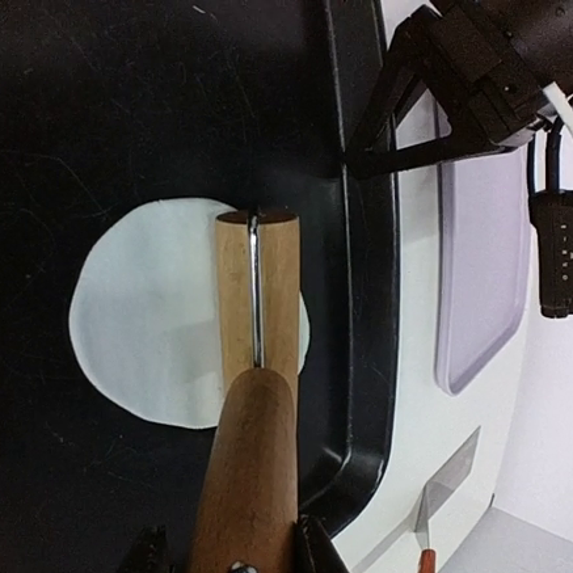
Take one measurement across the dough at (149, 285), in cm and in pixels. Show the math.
Actual span ≈ 8.3 cm
Edges: (143, 419), (154, 201)
Span in pixels = √((154 − 143)² + (419 − 201)²) = 218 px
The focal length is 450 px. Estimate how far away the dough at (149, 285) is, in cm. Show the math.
Depth = focal length × actual span ÷ span in pixels = 450 × 8.3 ÷ 218 = 17.1 cm
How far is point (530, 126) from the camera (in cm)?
13.0
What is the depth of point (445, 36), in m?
0.128
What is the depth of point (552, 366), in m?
0.522
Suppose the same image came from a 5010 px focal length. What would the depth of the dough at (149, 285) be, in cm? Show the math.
Depth = focal length × actual span ÷ span in pixels = 5010 × 8.3 ÷ 218 = 190.7 cm
